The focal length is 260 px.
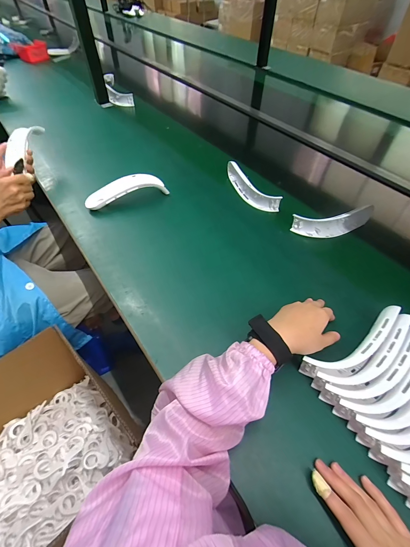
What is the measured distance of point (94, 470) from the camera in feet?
2.314

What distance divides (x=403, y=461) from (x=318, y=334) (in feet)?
0.534

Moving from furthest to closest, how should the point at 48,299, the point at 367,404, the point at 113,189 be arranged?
the point at 48,299 > the point at 113,189 > the point at 367,404

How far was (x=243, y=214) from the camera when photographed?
2.120 ft

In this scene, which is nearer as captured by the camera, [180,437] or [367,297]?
[180,437]

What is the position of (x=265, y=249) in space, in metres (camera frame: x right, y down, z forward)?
(0.129, -0.052, 0.561)

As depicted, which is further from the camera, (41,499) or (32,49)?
(32,49)

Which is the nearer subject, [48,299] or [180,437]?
[180,437]

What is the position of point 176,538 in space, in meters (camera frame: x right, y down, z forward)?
(-0.021, 0.199, 0.197)

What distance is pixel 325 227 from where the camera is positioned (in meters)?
0.605

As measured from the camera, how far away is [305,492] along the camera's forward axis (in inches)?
12.47

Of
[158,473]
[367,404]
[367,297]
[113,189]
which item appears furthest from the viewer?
[113,189]

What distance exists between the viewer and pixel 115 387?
43.19 inches

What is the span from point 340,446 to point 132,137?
1.002m

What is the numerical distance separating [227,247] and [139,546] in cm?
50.2

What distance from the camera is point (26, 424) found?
761 mm

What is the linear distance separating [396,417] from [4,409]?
36.32 inches

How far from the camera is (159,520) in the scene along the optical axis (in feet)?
0.700

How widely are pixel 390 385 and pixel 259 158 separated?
171.2cm

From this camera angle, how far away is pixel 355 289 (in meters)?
0.514

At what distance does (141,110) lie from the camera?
3.649 ft

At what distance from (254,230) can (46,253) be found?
2.331ft

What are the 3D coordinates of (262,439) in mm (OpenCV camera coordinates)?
(78, 222, 352)
